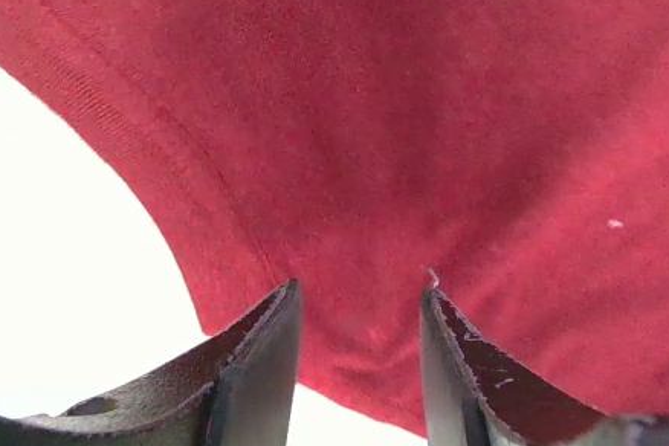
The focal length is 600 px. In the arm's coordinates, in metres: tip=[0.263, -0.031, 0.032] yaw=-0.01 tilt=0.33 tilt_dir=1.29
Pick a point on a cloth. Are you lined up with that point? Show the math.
Cloth: at (565, 84)
Spot straight below the gripper: (354, 243)
Error right in the image ≈ 0.054 m
Error up in the image ≈ 0.046 m
Image right, in the arm's axes = (cos(yaw), sin(yaw)) = (cos(-0.01), sin(-0.01)) = (1.000, -0.010)
Image up, in the arm's axes = (-sin(yaw), cos(yaw)) = (0.010, 1.000)
Move = error right × image right + error up × image up = 0.054 × (1.000, -0.010) + 0.046 × (0.010, 1.000) = (0.054, 0.045) m
Goal = tip + move = (0.263, -0.031) + (0.054, 0.045) = (0.317, 0.014) m
Length of the move = √(0.054² + 0.045²) = 0.070 m
Lined up (within 0.02 m)? 0.070 ≥ 0.02, so no
